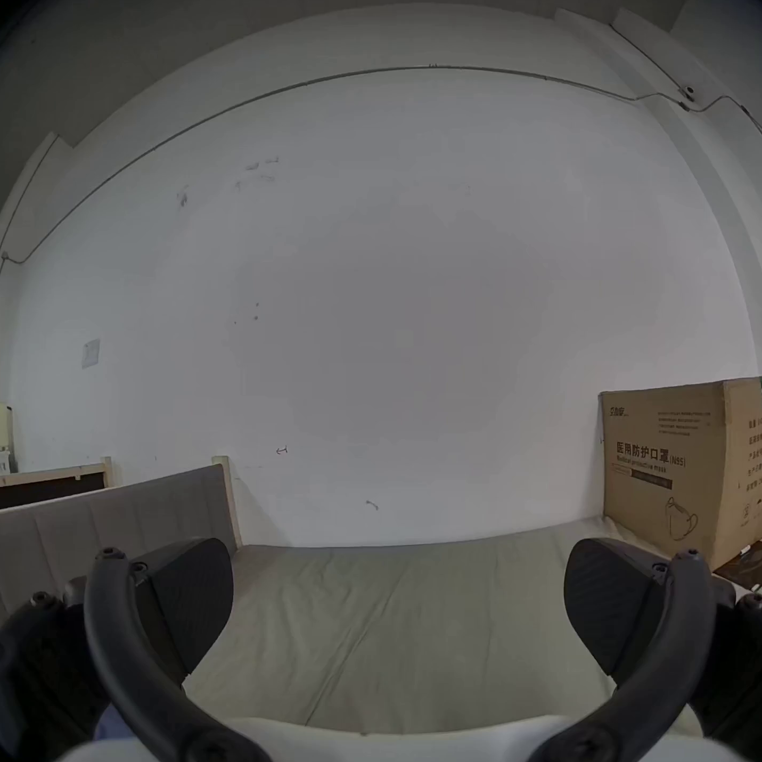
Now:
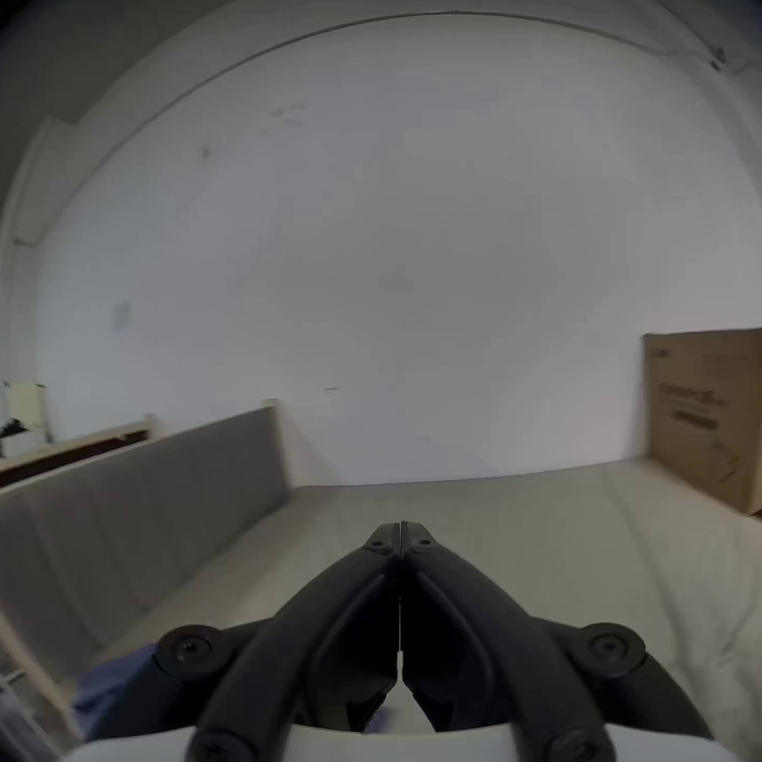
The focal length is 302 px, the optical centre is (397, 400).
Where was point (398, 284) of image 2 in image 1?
[347, 348]
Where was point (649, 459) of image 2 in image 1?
[602, 520]
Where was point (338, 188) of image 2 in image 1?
[297, 247]
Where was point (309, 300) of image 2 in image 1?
[262, 360]
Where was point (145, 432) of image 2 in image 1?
[101, 474]
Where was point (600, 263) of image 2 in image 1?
[554, 324]
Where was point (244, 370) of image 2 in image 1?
[198, 424]
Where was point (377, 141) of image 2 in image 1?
[338, 201]
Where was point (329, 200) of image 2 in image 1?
[288, 259]
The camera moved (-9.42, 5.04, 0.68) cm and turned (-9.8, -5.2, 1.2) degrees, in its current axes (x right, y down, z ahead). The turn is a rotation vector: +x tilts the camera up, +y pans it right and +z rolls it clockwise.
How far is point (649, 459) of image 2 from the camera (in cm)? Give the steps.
Same point in image 1: (602, 520)
Lens distortion: too large to triangulate
Depth by eye ≈ 91.6 cm
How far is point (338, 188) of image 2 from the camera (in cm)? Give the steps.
Same point in image 1: (297, 247)
Lens distortion: too large to triangulate
Depth by eye ≈ 102.3 cm
